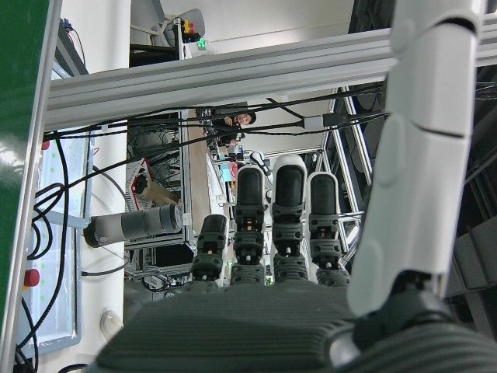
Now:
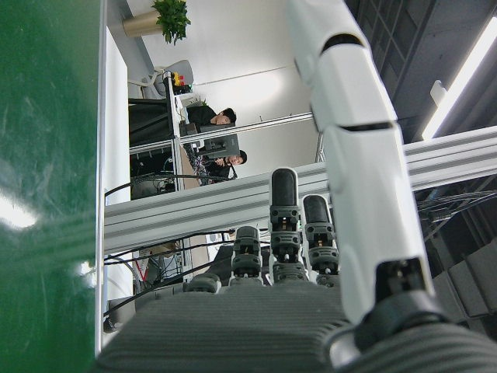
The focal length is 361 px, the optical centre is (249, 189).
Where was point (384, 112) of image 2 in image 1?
moved
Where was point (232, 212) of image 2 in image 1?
[206, 86]
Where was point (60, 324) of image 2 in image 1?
out of view
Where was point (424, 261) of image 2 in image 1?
on the gripper
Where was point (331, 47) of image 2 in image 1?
moved
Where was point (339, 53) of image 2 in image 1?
moved
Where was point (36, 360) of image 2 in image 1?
out of view
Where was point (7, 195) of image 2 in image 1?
out of view
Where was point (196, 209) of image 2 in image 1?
[168, 82]
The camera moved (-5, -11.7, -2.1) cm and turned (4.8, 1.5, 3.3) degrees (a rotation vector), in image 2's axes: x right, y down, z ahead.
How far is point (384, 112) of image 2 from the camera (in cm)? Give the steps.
In image 1: it moved, so can't triangulate
Estimated depth ≈ 8.3 cm
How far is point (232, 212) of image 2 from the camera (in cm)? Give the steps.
In image 1: (206, 86)
Lens distortion: small
Without the rotation = (206, 86) rotated by (-4.8, -1.5, -3.3) degrees = (192, 121)
Disparity in y = 121 - 212 = -91 px
Pixels from centre = 121 - 189 = -68 px
Depth = (focal length · move down - pixels from centre · move ahead) / disparity = (361 · (-11.7) - (-68) · (-2.1)) / (-91) = (-4223.7 - 142.8) / (-91) = -4366.5 / (-91) = 48.0 cm
